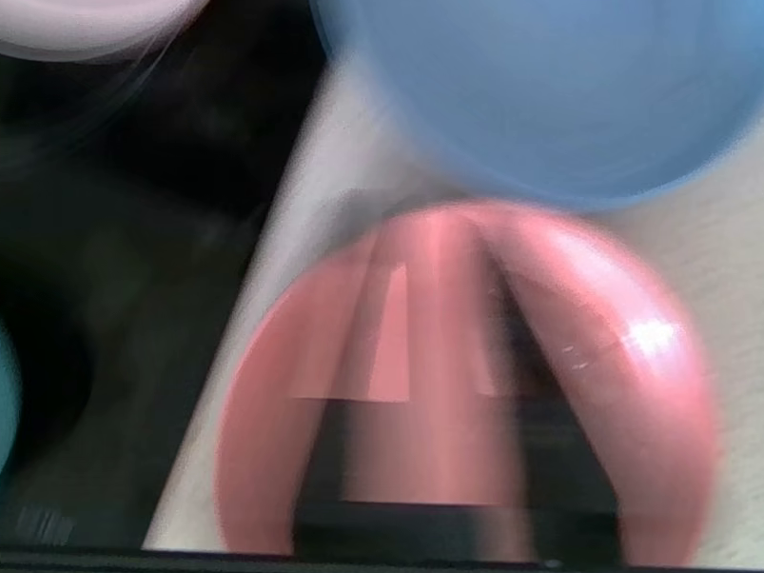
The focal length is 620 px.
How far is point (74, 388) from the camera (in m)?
0.247
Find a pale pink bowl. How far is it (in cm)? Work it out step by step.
Pixel: (609, 322)
Endpoints: (237, 373), (709, 388)
Size in pixels = sqrt((709 - 237)^2 + (388 - 373)^2) = 472 px
Actual size: about 20.1 cm
Depth = focal length * actual size / size in pixels = 620 * 20.1 / 472 = 26.4 cm
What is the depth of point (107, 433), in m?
0.249
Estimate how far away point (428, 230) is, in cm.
24.7
